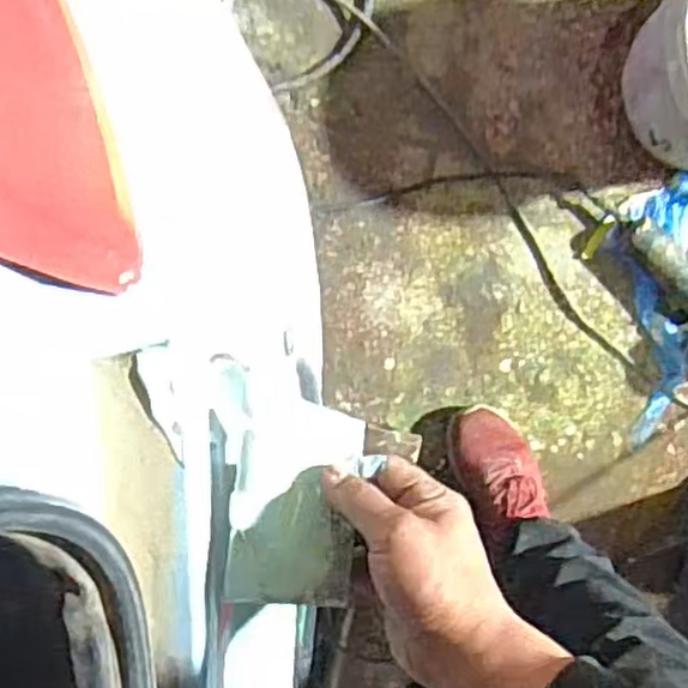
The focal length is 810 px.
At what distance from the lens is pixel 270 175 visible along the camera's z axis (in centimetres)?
68.0

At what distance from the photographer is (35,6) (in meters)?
0.328

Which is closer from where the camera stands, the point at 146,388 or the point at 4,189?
the point at 4,189

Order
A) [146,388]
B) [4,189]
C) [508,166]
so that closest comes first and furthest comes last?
[4,189], [146,388], [508,166]

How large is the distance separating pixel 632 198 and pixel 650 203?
25 millimetres

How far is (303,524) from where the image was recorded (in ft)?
1.623

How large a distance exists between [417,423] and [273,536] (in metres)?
0.665

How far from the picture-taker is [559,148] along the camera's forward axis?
3.610 feet

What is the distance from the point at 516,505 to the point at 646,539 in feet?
0.804

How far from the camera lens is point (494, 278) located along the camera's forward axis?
1.122 meters

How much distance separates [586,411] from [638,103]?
0.415 m

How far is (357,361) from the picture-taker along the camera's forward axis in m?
1.134

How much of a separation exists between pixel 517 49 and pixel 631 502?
652 millimetres

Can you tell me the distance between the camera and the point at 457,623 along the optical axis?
16.37 inches

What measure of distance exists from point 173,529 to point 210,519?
2.9 cm

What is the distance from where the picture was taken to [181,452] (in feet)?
1.570

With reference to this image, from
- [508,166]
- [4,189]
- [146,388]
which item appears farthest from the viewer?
[508,166]

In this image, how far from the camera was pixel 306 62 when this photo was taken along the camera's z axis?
3.594 ft

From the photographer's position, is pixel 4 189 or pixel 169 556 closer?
pixel 4 189

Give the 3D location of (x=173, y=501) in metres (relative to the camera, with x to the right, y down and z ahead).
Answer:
(-0.098, 0.093, 0.478)

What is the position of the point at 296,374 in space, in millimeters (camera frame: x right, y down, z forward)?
(-33, 24, 608)

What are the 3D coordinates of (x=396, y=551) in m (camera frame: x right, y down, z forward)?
(0.029, 0.115, 0.437)
